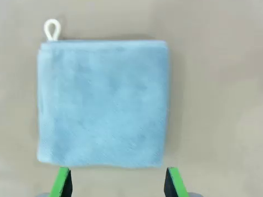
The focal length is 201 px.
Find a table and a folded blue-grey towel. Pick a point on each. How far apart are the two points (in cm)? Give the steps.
Table: pixel (234, 95), depth ≈ 24.9 cm
Folded blue-grey towel: pixel (101, 103), depth ≈ 26.4 cm
Offset in the image plane ≈ 18.8 cm
Depth offset = 26.4 - 24.9 = 1.5 cm
Total distance = sqrt(offset in the image plane^2 + depth offset^2) = sqrt(18.8^2 + 1.5^2) = 18.9 cm
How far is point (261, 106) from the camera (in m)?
0.245
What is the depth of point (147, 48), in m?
0.240
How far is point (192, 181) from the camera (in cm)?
29.0
